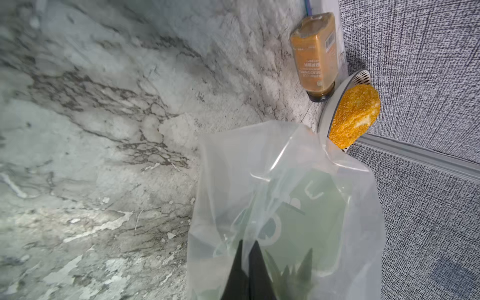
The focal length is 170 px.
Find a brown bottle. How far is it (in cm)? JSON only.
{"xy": [312, 38], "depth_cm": 20.2}
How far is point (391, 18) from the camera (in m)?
0.288
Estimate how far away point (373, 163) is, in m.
0.620
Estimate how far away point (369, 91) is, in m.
0.347
